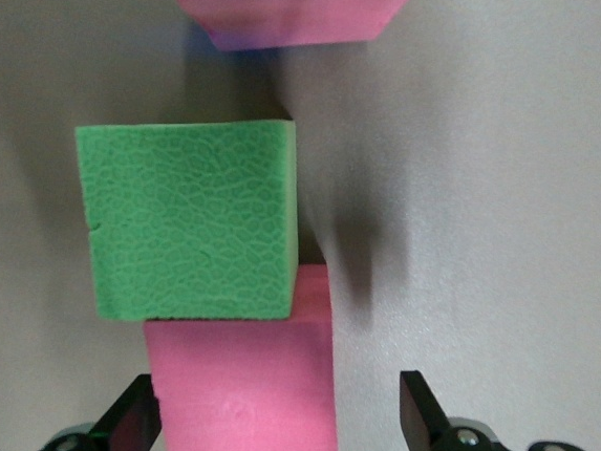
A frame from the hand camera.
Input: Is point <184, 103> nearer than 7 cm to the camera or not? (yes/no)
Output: No
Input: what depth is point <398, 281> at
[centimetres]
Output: About 18.2 cm
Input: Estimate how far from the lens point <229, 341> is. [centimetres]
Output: About 12.3 cm
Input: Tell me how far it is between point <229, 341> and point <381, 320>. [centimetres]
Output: About 8.7 cm
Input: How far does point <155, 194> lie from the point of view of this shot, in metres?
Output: About 0.118 m
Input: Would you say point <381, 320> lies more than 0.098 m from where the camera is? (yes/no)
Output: Yes
